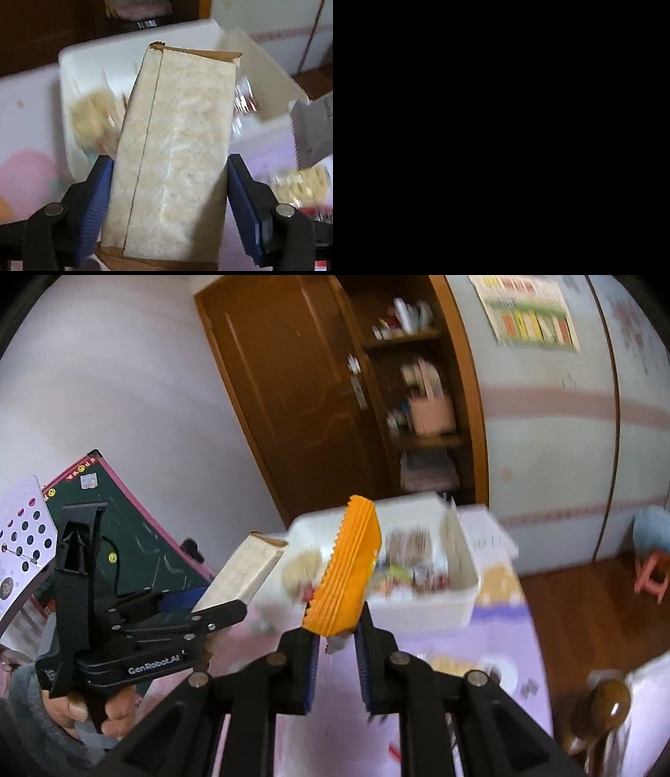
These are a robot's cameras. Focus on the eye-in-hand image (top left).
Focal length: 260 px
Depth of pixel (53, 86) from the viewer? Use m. Roughly 0.456 m.
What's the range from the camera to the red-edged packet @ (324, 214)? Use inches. Roughly 11.1 in.
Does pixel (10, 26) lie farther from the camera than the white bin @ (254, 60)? Yep.
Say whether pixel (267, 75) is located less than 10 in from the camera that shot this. Nope.
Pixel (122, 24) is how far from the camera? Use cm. Roughly 109.0 cm.
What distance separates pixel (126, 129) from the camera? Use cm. Roughly 12.2 cm.
